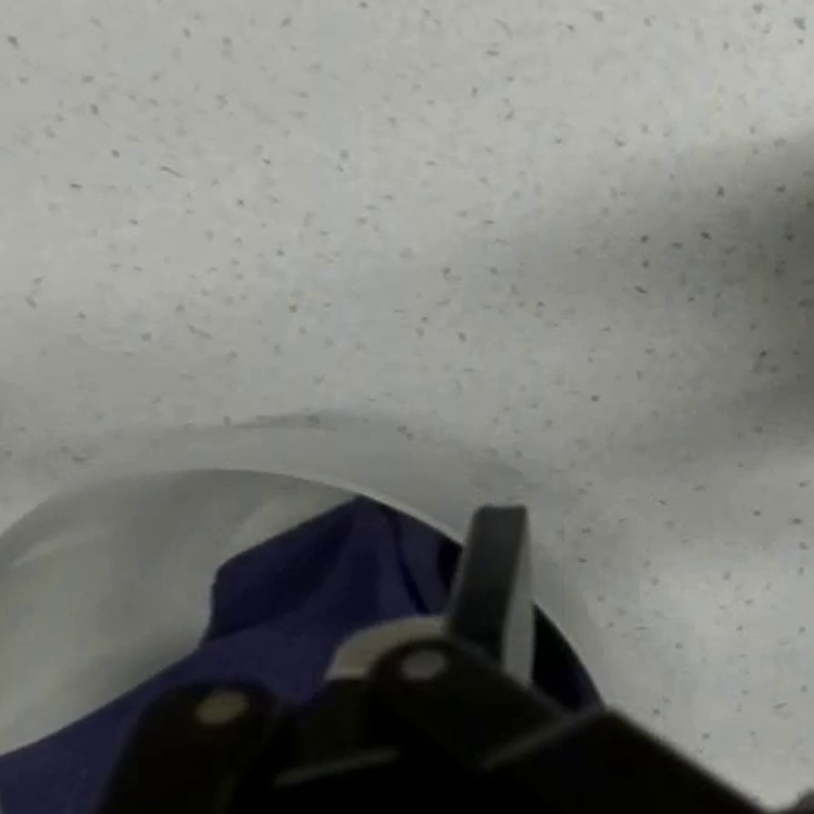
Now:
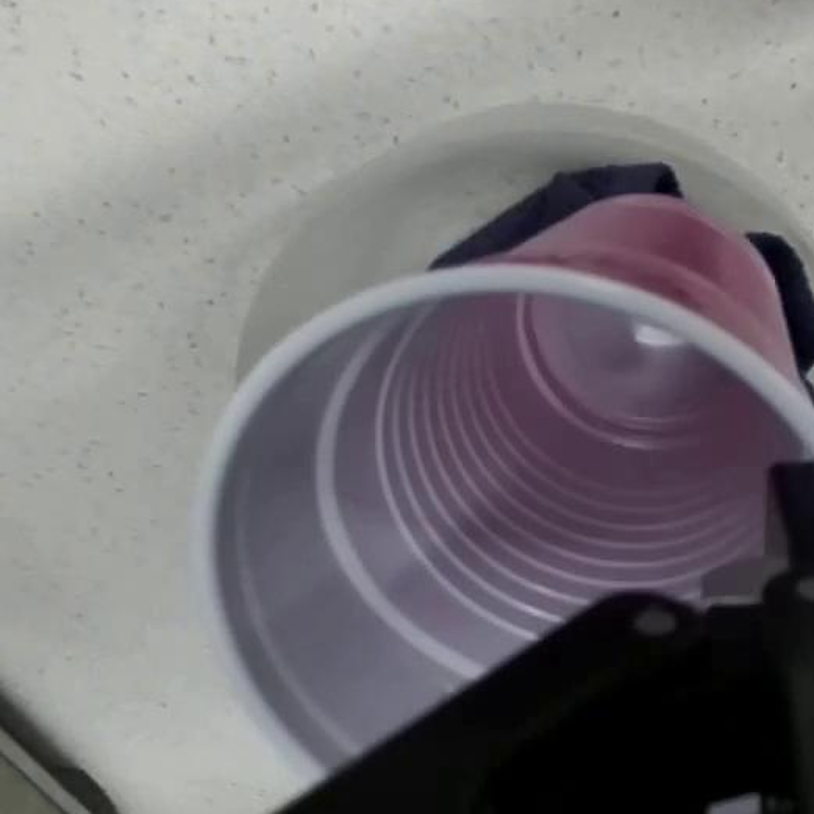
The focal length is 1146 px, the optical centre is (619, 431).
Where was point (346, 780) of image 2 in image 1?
on the gripper
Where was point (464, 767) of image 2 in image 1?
on the gripper
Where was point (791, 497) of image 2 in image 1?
on the gripper
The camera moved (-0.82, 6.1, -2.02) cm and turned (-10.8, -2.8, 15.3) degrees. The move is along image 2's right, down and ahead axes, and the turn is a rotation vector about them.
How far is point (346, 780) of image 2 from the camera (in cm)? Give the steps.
Match in image 1: it moves with the camera, so can't triangulate
Estimated depth ≈ 9.8 cm
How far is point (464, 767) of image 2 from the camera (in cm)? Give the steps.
Match in image 1: it moves with the camera, so can't triangulate
Estimated depth ≈ 9.8 cm
